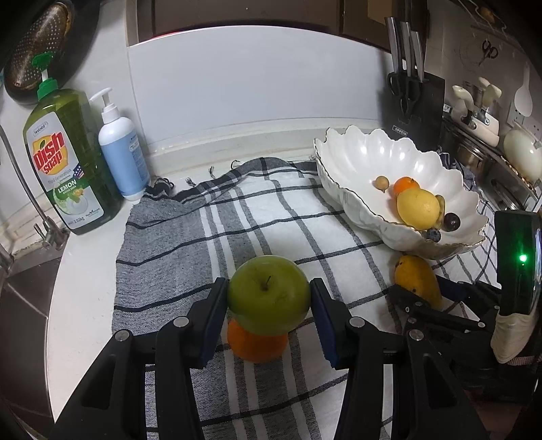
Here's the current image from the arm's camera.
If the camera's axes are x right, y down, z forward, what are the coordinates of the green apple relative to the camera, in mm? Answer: (0, 31, 102)
